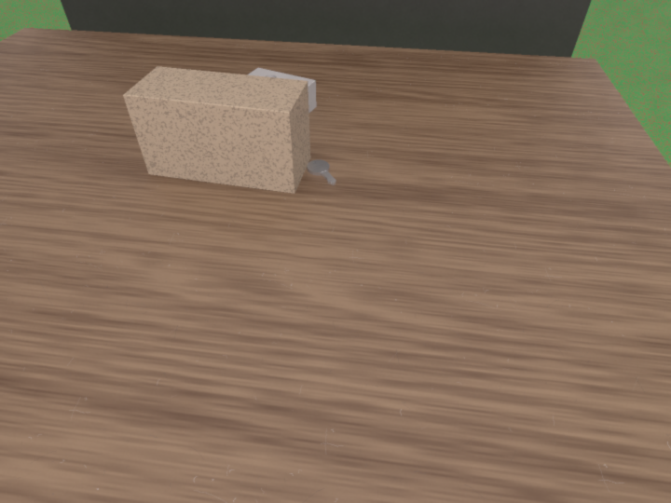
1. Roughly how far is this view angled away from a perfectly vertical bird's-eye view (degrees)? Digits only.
46
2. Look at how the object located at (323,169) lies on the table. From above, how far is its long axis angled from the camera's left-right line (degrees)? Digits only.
52
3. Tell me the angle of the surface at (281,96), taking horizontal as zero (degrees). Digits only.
0
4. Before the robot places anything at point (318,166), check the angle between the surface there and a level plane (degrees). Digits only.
1
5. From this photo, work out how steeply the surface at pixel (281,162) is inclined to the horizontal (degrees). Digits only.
90
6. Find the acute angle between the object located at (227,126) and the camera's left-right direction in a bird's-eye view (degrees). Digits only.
12
